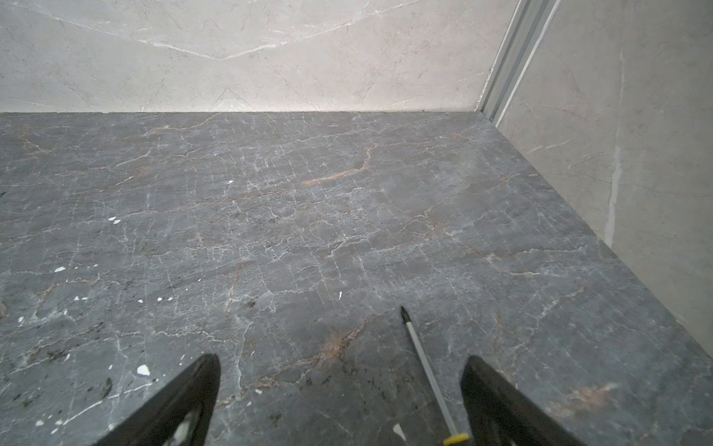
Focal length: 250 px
Depth-wise, the spot at (100, 241) or the spot at (264, 90): which comes first?
spot at (100, 241)
For the log: distance between the spot at (157, 149) and the spot at (48, 287), in centimeters? Leave out the unit.
17.9
Find which of the spot at (332, 323) and the spot at (157, 149) lies farther from the camera.
spot at (157, 149)
Let me know the depth of the spot at (48, 287). Measure in centimeters. Leave out the unit.
19.1
What's the distance from my viewpoint to the spot at (636, 256), in centimeters? Leave out the unit.
26.2
Guess how far the spot at (636, 424) is from the lens. Measure in centimeters. Leave out the unit.
14.9
How much is the distance from the spot at (332, 323) to the spot at (636, 424), in centimeters? Leave out the unit.
19.0
